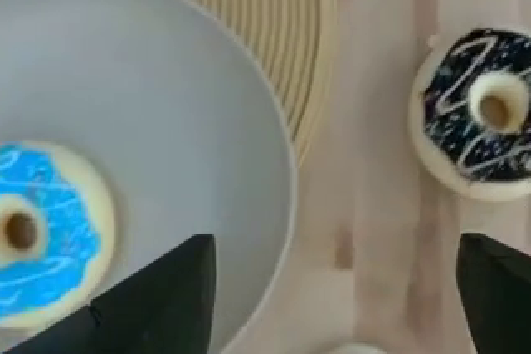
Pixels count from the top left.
Annotating this image, I draw a line starting at the gripper and ending at the chocolate donut at <496, 107>. Does it head right or left?
A: right
B: left
A

Suppose the left side of the image were blacked out. Would the chocolate donut at <496, 107> be hidden?
A: no
B: yes
A

